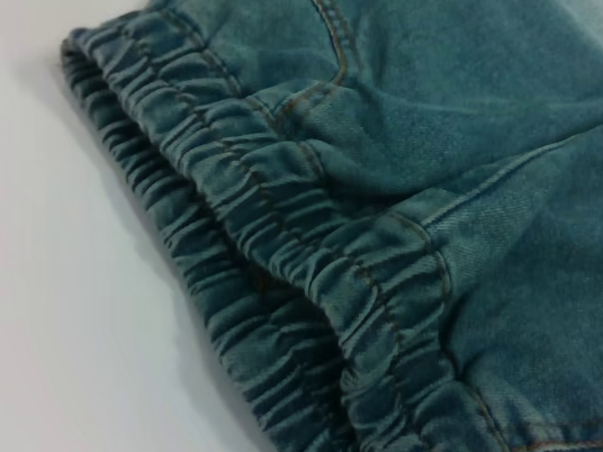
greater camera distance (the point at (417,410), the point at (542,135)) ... the point at (542,135)
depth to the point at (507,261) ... 26 centimeters
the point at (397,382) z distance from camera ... 22 centimeters
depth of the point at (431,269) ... 23 centimeters
